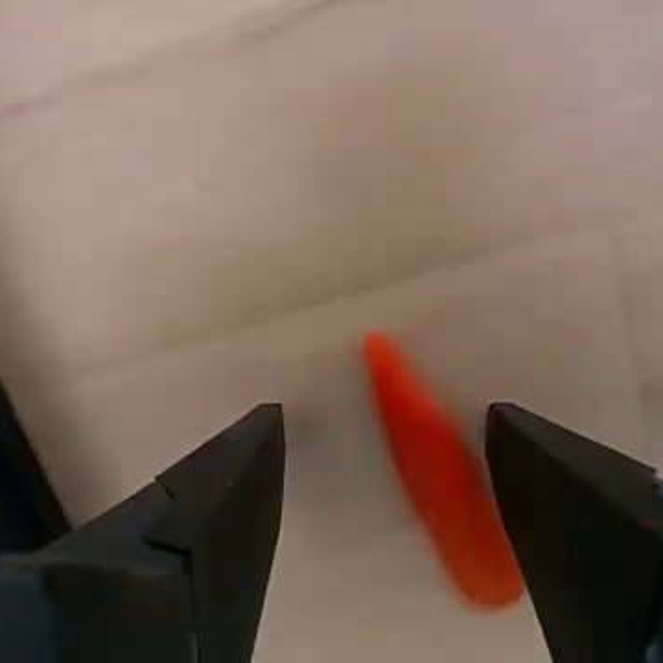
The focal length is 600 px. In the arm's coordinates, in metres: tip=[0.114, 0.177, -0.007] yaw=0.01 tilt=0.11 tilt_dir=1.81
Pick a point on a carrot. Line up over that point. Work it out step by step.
Carrot: pixel (435, 463)
Spot straight below the gripper: (388, 441)
Offset right in the picture ≈ 0.009 m
Offset up in the picture ≈ -0.004 m
Picture right, in the arm's axes = (cos(yaw), sin(yaw)) = (cos(0.01), sin(0.01)) = (1.000, 0.010)
Picture up, in the arm's axes = (-sin(yaw), cos(yaw)) = (-0.010, 1.000)
Move = offset right × picture right + offset up × picture up = 0.009 × (1.000, 0.010) + (-0.004) × (-0.010, 1.000) = (0.009, -0.004) m
New position = tip + move = (0.114, 0.177) + (0.009, -0.004) = (0.123, 0.173) m
Distance to move = √(0.009² + (-0.004)²) = 0.010 m
Lined up already (within 0.02 m)? 0.010 < 0.02, so yes
